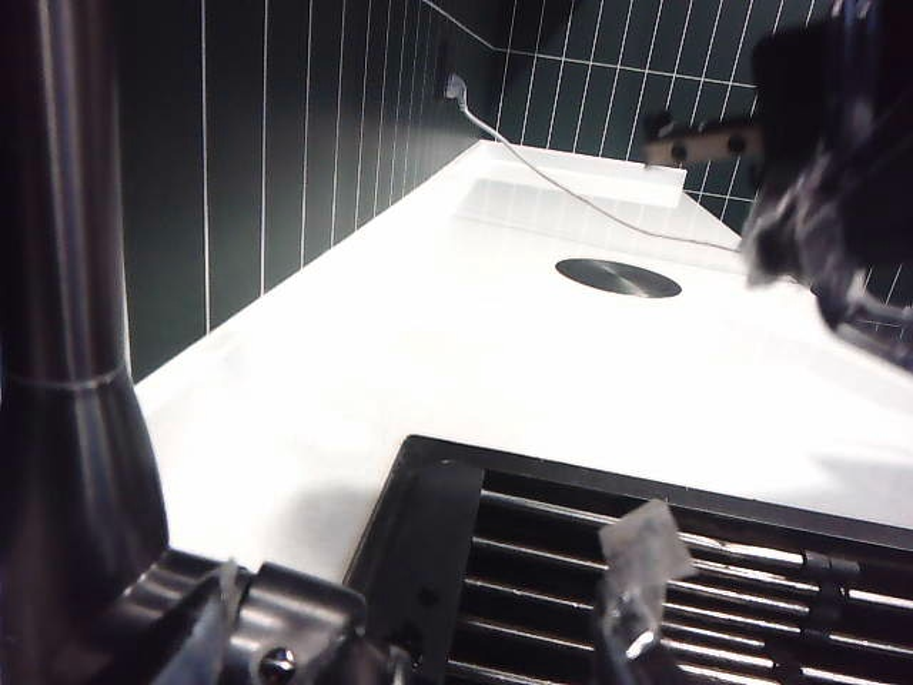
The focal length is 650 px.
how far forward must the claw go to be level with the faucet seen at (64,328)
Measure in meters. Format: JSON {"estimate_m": 0.056}
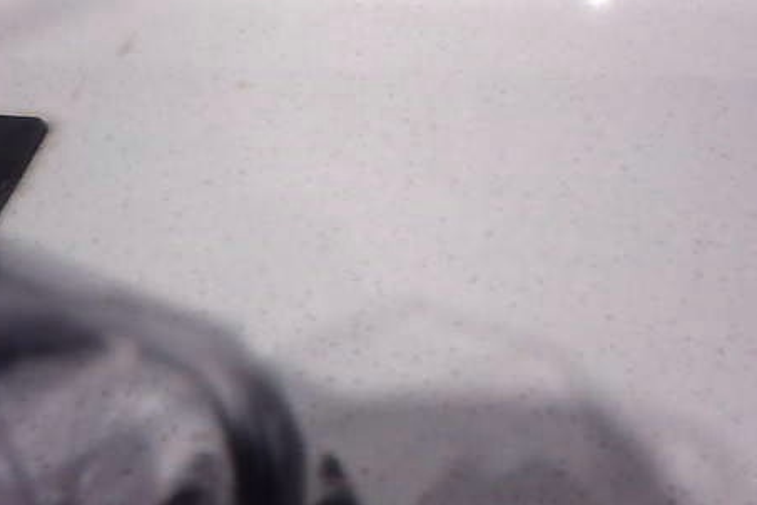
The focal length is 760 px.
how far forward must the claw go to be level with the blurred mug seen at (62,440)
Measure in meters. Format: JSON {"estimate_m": 0.039}
